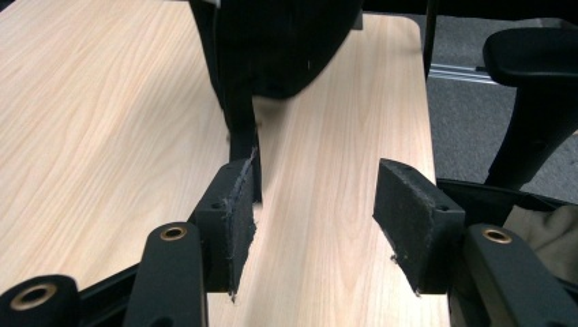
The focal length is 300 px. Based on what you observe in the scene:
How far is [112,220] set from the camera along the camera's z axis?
0.249 m

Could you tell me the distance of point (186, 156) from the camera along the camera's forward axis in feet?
0.930

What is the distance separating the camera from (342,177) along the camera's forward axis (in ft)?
0.879

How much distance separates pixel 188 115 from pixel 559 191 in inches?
49.35

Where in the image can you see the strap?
(243, 128)

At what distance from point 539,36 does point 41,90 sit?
57.7cm

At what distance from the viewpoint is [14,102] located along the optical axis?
1.073 feet

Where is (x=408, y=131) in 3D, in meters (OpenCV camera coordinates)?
(0.119, -0.032, 0.296)

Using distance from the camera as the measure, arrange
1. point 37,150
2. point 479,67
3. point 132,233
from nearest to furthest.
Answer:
point 132,233 < point 37,150 < point 479,67

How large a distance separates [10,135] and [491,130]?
1.370m

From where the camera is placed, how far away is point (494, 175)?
50.1 cm

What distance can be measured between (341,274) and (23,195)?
28.5cm

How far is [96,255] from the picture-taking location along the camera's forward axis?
9.16 inches

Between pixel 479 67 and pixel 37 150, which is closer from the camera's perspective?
pixel 37 150

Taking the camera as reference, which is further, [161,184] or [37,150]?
[37,150]

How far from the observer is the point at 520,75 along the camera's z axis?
0.317 m

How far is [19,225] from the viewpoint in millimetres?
247

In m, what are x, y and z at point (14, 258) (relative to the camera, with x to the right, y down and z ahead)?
(-0.218, 0.075, 0.233)
